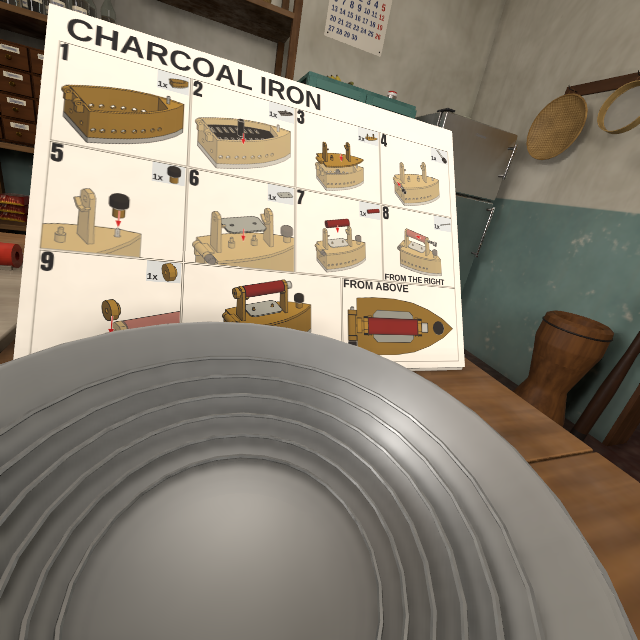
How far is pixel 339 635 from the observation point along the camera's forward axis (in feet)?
0.44

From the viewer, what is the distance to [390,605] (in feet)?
0.45

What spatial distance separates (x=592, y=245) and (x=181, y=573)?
2.32 meters

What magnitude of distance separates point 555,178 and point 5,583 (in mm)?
2605

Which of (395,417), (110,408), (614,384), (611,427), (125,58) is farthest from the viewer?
(611,427)

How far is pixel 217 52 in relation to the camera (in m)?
1.96

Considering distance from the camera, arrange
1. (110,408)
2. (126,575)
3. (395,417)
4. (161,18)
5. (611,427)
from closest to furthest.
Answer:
(126,575) → (110,408) → (395,417) → (611,427) → (161,18)

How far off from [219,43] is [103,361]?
2.48 m

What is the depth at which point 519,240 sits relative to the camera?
7.209 ft

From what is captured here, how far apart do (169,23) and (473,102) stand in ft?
7.18

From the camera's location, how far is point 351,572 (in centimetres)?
15.6

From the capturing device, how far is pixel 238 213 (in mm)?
307

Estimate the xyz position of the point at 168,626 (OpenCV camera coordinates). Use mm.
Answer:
(-58, 117, 126)

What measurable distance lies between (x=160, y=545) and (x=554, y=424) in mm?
342

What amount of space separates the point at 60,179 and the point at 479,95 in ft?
10.40

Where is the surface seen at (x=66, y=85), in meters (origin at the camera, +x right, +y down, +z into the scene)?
(-0.205, -0.190, 0.266)

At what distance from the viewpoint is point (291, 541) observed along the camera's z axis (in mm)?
164

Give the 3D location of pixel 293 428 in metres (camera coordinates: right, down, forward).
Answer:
(-0.017, 0.069, 0.209)

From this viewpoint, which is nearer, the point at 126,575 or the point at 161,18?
the point at 126,575

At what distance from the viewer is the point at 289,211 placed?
0.33 m

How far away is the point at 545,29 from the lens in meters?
2.08

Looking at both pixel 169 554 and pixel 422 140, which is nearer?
pixel 169 554
